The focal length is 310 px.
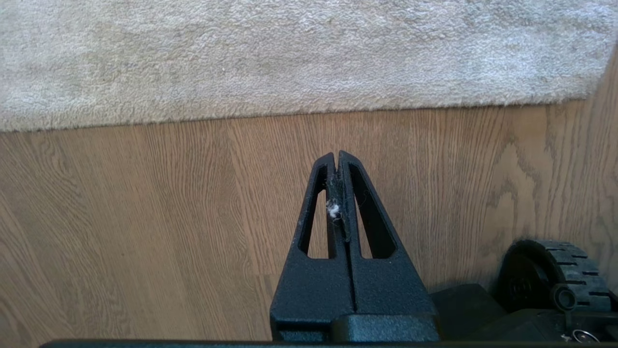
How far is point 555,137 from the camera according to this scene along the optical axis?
42.8cm

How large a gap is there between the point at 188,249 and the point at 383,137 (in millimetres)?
373

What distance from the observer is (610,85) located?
399 millimetres

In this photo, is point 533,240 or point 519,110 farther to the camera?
point 533,240

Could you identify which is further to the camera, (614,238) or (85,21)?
(614,238)

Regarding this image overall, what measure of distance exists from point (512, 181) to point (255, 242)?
41.1 centimetres

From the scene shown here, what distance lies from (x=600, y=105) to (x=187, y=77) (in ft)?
1.799

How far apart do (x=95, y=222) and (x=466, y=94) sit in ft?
1.974

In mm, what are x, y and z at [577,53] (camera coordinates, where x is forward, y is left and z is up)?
(364, -319, 151)

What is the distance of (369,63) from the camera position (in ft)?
1.283

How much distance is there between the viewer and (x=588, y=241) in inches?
19.40

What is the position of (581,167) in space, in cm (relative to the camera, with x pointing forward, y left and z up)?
(44.3, -39.4, 1.9)

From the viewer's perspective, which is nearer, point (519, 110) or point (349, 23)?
point (349, 23)

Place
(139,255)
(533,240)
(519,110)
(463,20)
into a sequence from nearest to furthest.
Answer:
1. (463,20)
2. (519,110)
3. (533,240)
4. (139,255)

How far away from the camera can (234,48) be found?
1.283 feet

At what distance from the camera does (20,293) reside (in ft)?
1.968

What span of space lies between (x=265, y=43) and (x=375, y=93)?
153mm

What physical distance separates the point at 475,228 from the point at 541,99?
21.0cm

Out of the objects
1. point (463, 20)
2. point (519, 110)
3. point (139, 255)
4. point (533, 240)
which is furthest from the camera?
point (139, 255)

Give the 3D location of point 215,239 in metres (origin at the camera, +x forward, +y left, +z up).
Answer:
(0.525, 0.157, -0.100)

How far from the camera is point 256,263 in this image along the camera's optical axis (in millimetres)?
541

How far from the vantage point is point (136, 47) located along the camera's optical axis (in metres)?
0.397

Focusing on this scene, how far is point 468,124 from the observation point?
427 millimetres
